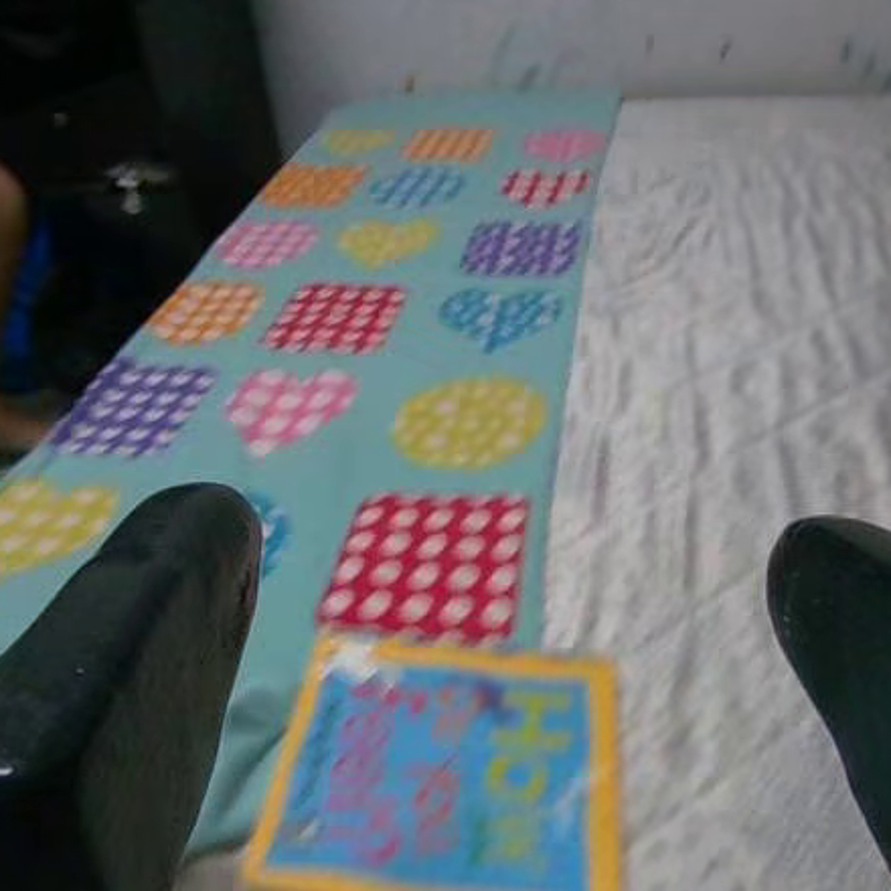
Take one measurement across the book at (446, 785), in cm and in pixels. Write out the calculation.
True span ~ 19.3 cm
Edges: (275, 769), (618, 801)
Apparent span = sqrt((618 - 275)**2 + (801 - 769)**2) = 344 px
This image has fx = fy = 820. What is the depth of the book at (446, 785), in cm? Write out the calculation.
Depth = focal length * true span / apparent span = 820 * 19.3 / 344 = 46.0 cm
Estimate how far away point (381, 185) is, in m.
1.151
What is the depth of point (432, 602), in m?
0.571
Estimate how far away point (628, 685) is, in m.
0.508
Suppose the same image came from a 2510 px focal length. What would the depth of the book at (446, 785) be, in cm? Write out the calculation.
Depth = focal length * true span / apparent span = 2510 * 19.3 / 344 = 140.8 cm
